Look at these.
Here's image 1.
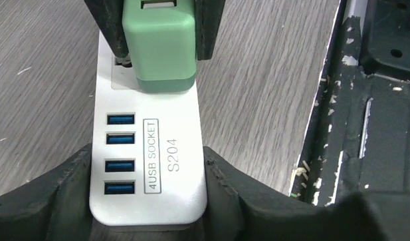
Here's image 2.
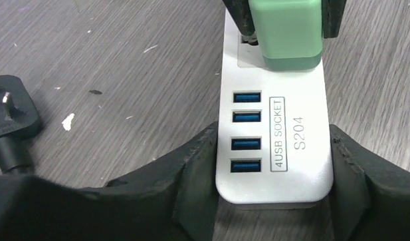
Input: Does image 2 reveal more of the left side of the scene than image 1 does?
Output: yes
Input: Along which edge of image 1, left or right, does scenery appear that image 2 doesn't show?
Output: right
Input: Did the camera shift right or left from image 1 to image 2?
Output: left
